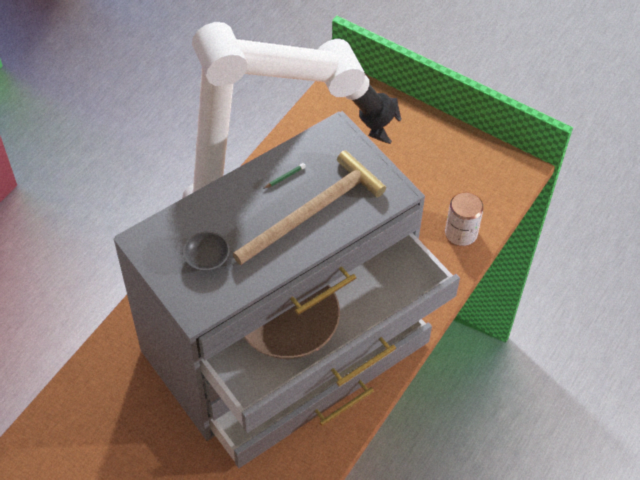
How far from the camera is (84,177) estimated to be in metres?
3.707

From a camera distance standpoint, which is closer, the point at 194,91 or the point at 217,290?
the point at 217,290

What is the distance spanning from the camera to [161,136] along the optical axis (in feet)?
12.498

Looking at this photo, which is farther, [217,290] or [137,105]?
[137,105]

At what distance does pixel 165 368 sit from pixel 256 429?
220mm

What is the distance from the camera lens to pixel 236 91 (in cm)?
392.7

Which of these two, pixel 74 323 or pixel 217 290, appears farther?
pixel 74 323

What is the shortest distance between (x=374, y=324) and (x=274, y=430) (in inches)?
12.44

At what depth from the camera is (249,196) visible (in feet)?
6.892

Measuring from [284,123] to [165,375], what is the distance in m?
0.754

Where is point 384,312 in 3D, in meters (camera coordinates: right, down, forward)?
(0.123, 0.138, 2.149)

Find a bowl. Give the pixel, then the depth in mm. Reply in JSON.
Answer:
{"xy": [206, 251], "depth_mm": 2025}

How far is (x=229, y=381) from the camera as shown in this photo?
2062 mm

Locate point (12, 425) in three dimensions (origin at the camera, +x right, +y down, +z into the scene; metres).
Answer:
(-0.622, 0.375, 2.288)

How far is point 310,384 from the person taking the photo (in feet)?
6.657

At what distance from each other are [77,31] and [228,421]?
2.226 metres

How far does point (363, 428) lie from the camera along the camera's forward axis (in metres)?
2.294

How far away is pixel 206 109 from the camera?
215.4cm
